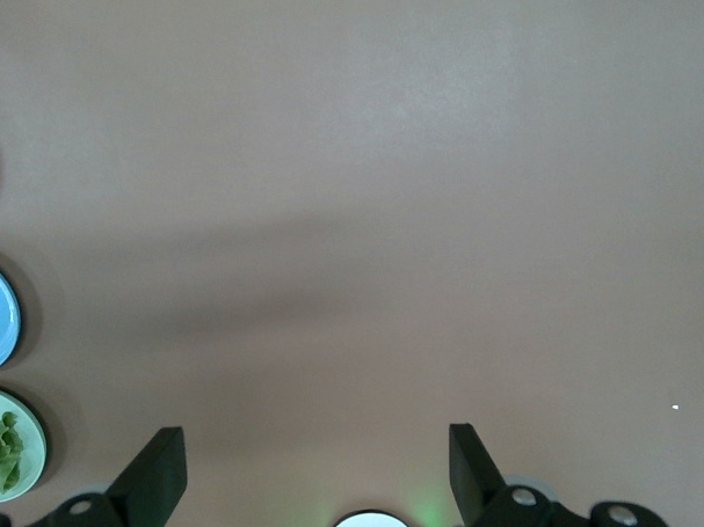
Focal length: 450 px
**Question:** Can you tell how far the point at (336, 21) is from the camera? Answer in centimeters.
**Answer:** 53.1 centimeters.

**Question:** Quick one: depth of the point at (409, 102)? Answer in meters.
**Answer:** 0.552 meters.

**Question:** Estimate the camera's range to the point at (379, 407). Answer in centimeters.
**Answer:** 65.5 centimeters.

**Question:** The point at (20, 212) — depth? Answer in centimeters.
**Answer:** 59.1 centimeters.

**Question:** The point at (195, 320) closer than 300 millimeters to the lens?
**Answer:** No.

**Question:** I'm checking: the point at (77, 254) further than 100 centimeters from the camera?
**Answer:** No.

